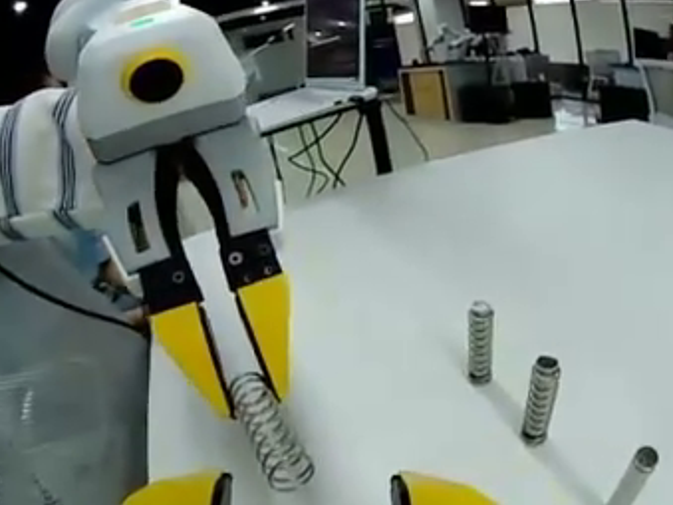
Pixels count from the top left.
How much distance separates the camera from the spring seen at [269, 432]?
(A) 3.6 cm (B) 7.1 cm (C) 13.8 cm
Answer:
(C)
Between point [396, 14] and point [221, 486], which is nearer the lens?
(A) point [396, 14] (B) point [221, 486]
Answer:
(B)
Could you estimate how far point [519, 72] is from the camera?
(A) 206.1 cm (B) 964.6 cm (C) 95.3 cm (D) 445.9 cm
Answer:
(D)
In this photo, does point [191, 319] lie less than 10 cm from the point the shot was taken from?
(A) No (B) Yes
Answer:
(A)
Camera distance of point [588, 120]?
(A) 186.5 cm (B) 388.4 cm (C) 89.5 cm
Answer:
(B)
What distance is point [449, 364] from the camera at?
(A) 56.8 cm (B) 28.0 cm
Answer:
(B)
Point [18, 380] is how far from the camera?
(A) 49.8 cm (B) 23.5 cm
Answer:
(B)
